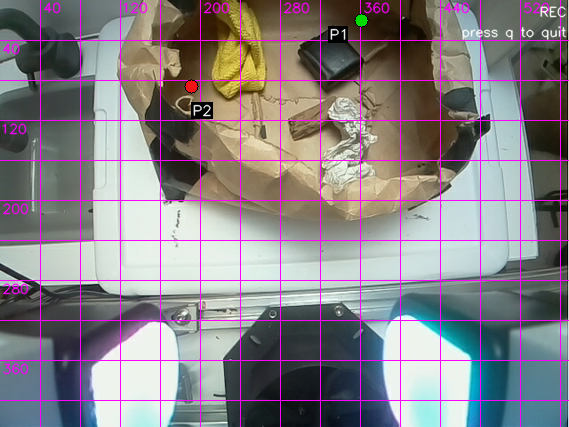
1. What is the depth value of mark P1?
Estimated at 31.0 centimeters.
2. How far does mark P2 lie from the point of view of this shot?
Close to 31.0 centimeters.
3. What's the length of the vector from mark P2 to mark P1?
20.1 centimeters or so.
